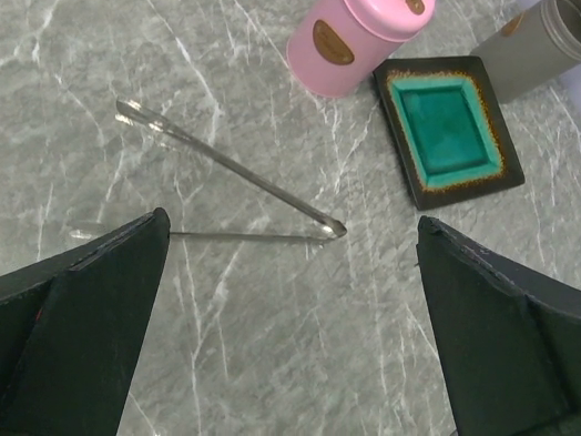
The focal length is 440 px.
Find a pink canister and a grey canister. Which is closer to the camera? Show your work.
Pink canister: pixel (378, 2), depth ≈ 40.9 cm
Grey canister: pixel (560, 31), depth ≈ 55.4 cm
Compare the depths: 40.9 < 55.4
Answer: pink canister
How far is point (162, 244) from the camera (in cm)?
14.6
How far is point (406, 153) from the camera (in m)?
0.554
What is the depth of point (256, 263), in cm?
45.2
